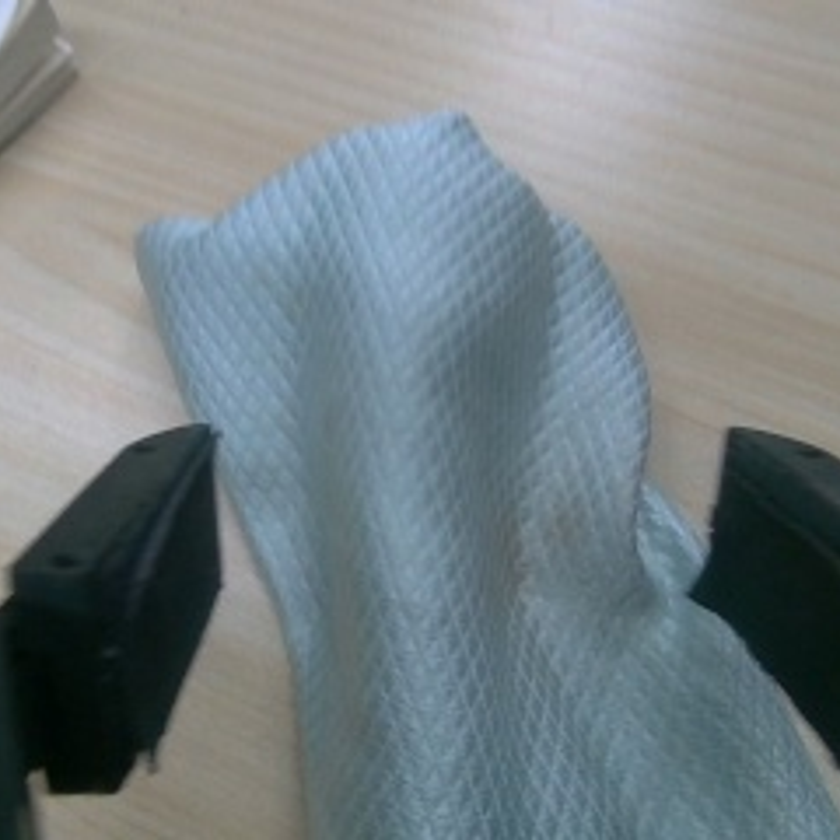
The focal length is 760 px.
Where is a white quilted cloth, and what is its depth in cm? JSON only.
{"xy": [537, 705], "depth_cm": 10.4}
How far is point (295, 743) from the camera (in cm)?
11.9
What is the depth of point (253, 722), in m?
0.120
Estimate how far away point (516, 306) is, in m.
0.128
